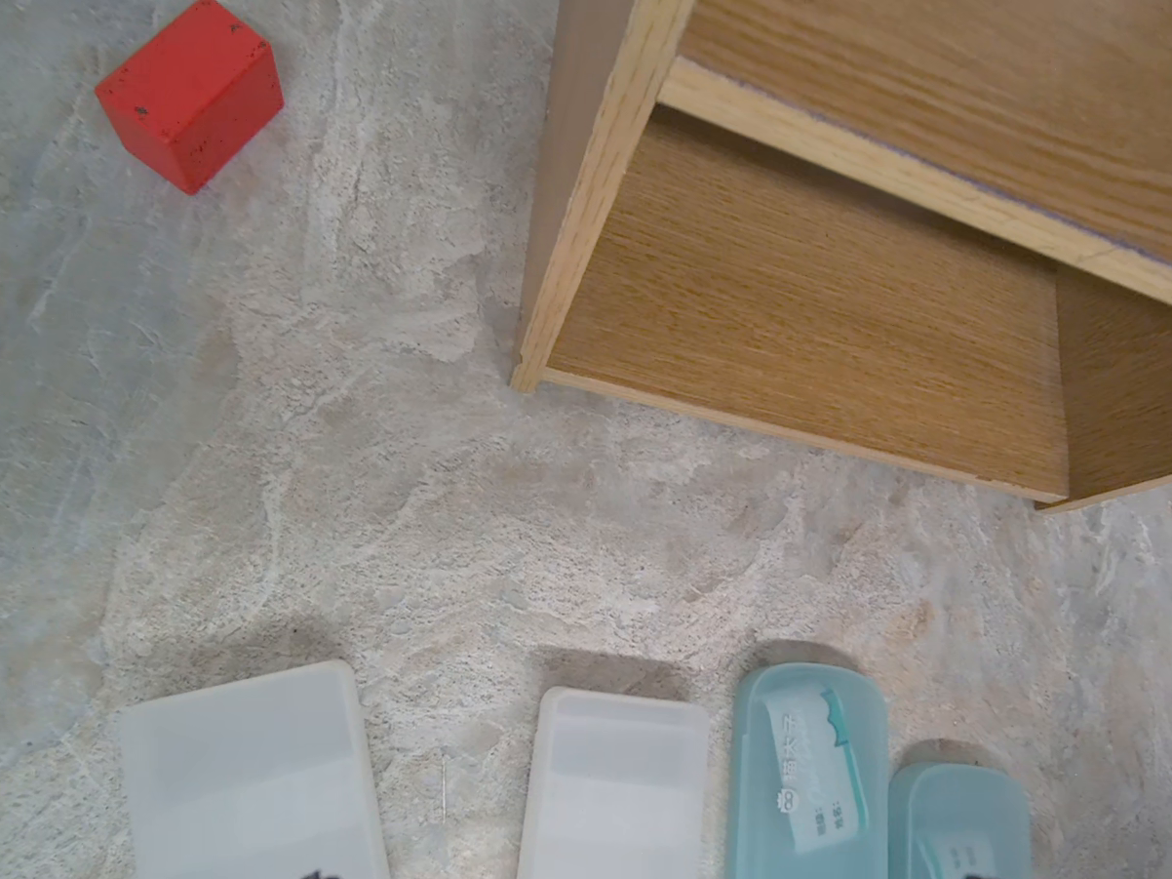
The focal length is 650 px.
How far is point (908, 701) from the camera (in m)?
0.330
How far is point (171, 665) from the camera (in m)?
0.229
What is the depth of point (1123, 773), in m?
0.370
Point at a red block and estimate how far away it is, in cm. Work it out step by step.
Location: (187, 91)
Edge pixels: (132, 154), (256, 32)
Size in the image = √((256 − 132)² + (154 − 32)²) = 174 px
True size ≈ 6.3 cm
Distance = focal length × true size / size in the image = 650 × 6.3 / 174 = 23.5 cm
